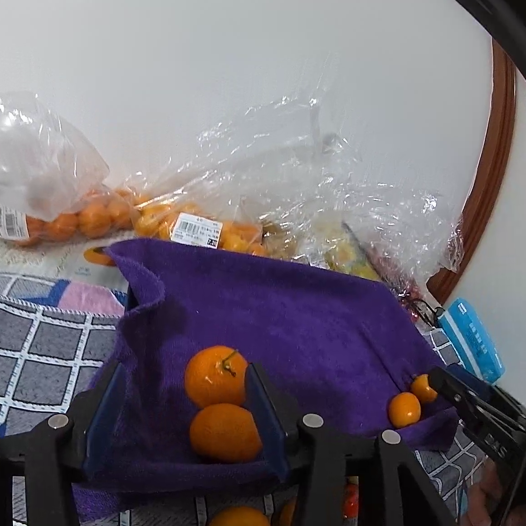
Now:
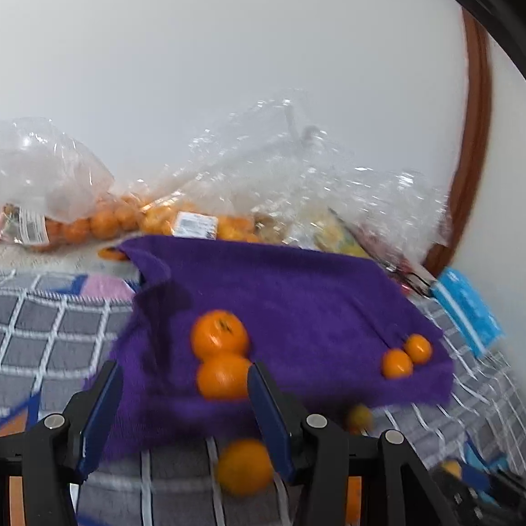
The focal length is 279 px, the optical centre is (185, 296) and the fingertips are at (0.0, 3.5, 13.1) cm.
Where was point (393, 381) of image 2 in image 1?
[400, 428]
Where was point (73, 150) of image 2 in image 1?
[59, 133]
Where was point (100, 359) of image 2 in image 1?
[75, 389]
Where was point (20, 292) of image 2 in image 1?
out of view
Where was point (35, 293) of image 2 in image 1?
[7, 301]
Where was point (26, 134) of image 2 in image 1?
[9, 112]
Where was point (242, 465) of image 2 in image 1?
out of view
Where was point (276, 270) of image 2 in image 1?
[282, 288]
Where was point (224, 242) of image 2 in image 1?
[227, 252]
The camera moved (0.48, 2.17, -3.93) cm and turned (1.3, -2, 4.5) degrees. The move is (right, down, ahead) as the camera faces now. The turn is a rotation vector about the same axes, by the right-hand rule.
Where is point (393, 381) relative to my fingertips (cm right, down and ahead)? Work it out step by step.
In image 1: (400, 428)
Lens distortion: too large to triangulate
Depth by eye ≈ 17.4 cm
Right of the camera ≈ 17.1 cm
Down from the camera ≈ 7.0 cm
From the fingertips = (right, down, depth) - fingertips = (17.1, 7.0, 17.4) - (0.0, 3.5, 13.1) = (17.1, 3.5, 4.3) cm
Between the fingers? no
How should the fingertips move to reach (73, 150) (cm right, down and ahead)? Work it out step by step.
In image 1: (59, 133)
Lens distortion: too large to triangulate
Depth by eye ≈ 21.9 cm
Right of the camera ≈ -10.4 cm
Down from the camera ≈ -13.6 cm
From the fingertips = (right, down, depth) - fingertips = (-10.4, -13.6, 21.9) - (0.0, 3.5, 13.1) = (-10.4, -17.1, 8.8) cm
Between the fingers? no
